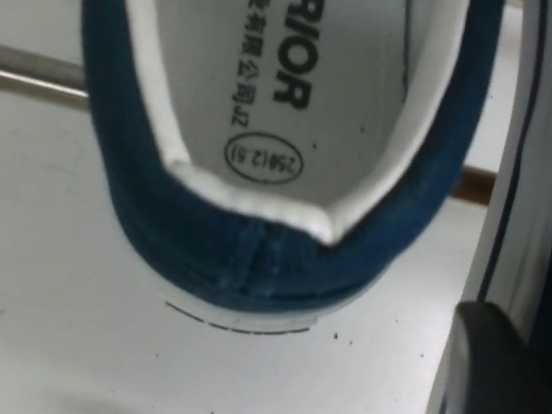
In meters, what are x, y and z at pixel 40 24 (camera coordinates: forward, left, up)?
(0.240, 0.088, 0.068)

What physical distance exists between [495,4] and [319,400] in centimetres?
16.6

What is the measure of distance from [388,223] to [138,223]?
3.3 centimetres

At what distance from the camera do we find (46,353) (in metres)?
0.223

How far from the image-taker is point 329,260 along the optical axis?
80 millimetres

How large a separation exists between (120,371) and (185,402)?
2.5 centimetres

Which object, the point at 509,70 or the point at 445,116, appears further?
the point at 509,70

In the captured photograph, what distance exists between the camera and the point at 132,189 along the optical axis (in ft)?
0.271

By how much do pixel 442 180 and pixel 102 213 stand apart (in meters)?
0.168

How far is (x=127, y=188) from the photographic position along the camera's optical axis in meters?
0.083

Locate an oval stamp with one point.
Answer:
[263,160]

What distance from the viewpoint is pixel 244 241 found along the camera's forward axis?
78 millimetres

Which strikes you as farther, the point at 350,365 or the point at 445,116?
the point at 350,365

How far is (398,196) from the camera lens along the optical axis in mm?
83

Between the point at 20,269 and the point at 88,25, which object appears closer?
the point at 88,25

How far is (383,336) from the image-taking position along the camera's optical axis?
232 millimetres

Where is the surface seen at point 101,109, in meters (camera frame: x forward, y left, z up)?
(0.086, 0.023, 0.013)

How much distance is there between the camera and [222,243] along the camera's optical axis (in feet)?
0.258
